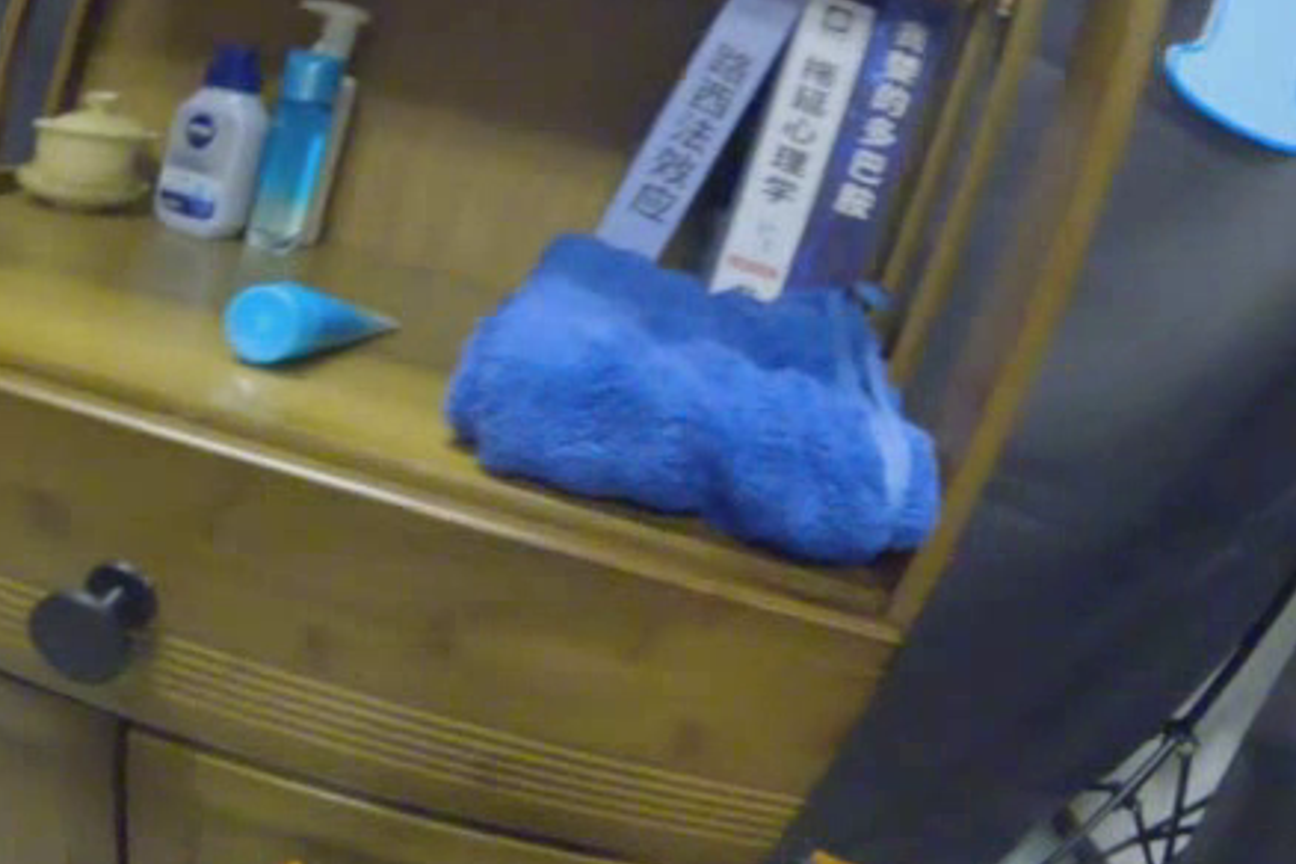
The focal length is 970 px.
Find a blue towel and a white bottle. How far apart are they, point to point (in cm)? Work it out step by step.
Blue towel: at (670, 397), depth: about 31.0 cm
White bottle: at (223, 122), depth: about 51.2 cm
Difference in the image plane: about 33.1 cm
Depth difference = 51.2 - 31.0 = 20.2 cm
Straight-line distance = sqrt(difference in the image plane^2 + depth difference^2) = sqrt(33.1^2 + 20.2^2) = 38.8 cm
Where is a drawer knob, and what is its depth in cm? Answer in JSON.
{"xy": [90, 619], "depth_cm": 30.0}
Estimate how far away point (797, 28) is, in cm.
41.5
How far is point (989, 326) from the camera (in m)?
0.31
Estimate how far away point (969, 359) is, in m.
0.32
